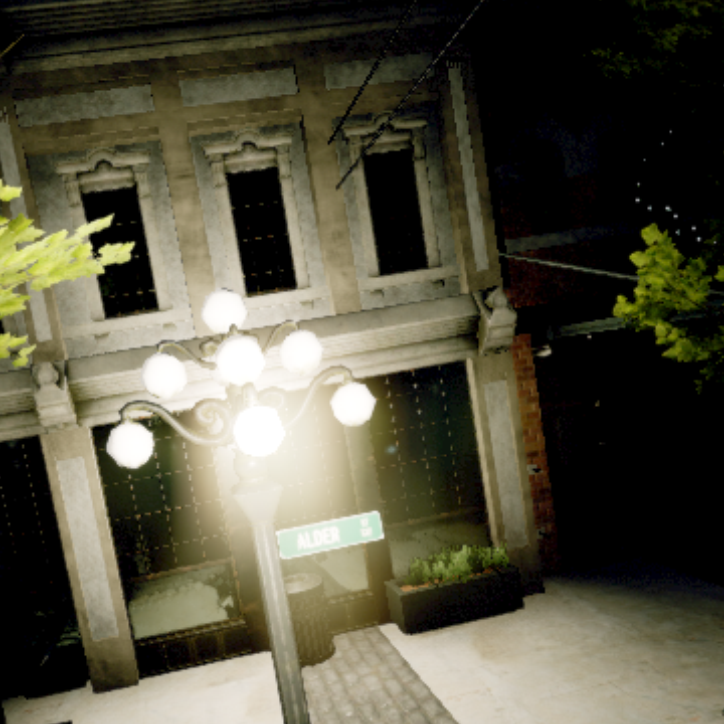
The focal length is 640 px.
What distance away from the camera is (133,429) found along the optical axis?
325 cm

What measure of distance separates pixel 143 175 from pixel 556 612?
6731mm

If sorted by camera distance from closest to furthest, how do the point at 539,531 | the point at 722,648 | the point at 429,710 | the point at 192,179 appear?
the point at 429,710 < the point at 722,648 < the point at 192,179 < the point at 539,531

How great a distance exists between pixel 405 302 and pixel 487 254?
1094 mm

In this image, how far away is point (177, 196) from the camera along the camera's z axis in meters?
7.05

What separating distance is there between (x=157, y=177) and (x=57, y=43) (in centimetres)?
163

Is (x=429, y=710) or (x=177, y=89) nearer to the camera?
(x=429, y=710)

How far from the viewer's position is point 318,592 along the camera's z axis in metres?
6.74

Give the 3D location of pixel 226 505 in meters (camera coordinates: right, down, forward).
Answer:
(-1.59, 1.67, 7.15)

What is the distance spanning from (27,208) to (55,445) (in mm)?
2542

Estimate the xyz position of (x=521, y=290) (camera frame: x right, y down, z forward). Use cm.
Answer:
(193, -85, 864)

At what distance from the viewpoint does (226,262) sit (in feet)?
24.2

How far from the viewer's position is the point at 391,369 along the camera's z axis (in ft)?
25.0

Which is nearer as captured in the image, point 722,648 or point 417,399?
point 722,648

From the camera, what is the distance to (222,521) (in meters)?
7.18

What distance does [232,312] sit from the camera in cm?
339

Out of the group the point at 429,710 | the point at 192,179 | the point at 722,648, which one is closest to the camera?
the point at 429,710

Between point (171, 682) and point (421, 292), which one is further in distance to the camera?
point (421, 292)

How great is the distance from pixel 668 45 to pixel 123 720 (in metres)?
7.76

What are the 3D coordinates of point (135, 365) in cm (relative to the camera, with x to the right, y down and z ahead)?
(-244, 4, 663)

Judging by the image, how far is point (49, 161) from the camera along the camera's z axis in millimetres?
6870

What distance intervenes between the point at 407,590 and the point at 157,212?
17.0 ft

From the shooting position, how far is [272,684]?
6370mm
